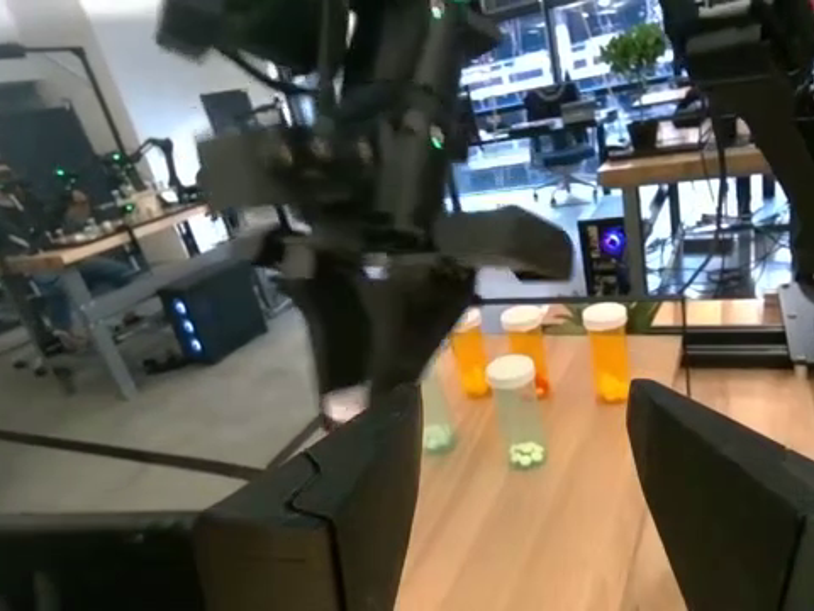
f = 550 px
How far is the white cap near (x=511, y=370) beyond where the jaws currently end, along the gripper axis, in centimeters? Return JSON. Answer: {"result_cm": 16.9}
